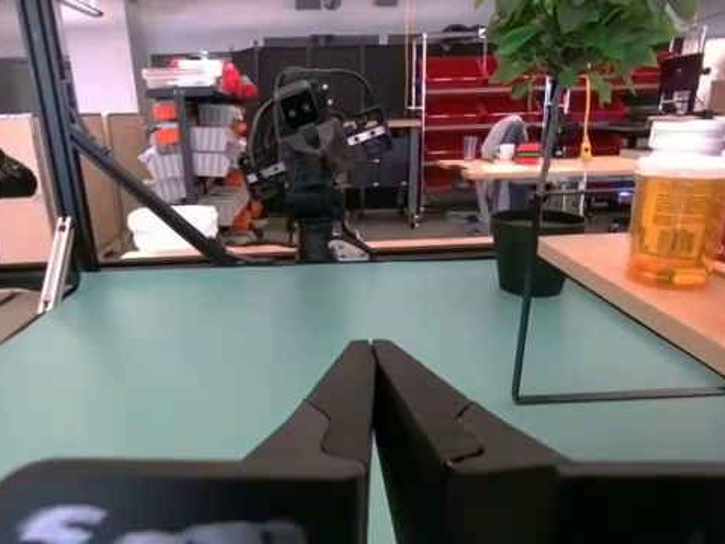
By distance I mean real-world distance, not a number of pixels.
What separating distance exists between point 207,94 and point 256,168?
2158mm

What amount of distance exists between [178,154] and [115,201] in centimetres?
135.9

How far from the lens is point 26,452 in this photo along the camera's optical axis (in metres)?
0.341

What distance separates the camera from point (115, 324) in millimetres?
553

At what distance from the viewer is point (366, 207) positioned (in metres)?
4.312

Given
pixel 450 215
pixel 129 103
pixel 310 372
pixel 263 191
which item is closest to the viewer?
pixel 310 372

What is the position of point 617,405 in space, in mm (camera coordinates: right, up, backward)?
(208, -110, -417)

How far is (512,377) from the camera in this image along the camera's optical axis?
0.416m

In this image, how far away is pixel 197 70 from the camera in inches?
94.78

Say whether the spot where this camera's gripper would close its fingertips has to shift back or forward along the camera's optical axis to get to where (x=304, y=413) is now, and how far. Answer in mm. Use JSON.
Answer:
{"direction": "back", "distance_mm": 40}

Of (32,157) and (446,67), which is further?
(446,67)

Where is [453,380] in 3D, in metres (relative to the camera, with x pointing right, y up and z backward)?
(0.082, -0.099, -0.453)

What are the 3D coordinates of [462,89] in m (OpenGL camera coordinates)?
(0.782, 1.437, -3.932)

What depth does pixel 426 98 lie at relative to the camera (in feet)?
12.967

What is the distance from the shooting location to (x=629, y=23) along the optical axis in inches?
20.02

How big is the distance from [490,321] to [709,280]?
0.309 meters

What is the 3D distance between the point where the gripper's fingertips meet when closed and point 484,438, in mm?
48

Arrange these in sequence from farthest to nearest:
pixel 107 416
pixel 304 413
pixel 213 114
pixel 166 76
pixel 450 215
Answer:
pixel 450 215
pixel 213 114
pixel 166 76
pixel 107 416
pixel 304 413

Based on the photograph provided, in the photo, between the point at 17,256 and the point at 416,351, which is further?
the point at 17,256

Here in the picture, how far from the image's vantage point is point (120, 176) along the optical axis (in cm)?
66.6

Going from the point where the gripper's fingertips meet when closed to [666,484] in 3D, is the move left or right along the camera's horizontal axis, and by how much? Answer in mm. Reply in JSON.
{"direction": "right", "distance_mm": 20}

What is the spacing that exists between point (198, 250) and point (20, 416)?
38.1 cm

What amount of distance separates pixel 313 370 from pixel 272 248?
408mm

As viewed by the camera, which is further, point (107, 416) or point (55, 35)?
point (55, 35)

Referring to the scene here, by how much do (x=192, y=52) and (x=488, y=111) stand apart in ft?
8.810

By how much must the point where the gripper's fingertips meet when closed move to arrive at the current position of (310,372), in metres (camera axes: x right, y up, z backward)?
(-0.051, -0.076, -0.349)

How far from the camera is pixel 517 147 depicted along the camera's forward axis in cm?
284.3
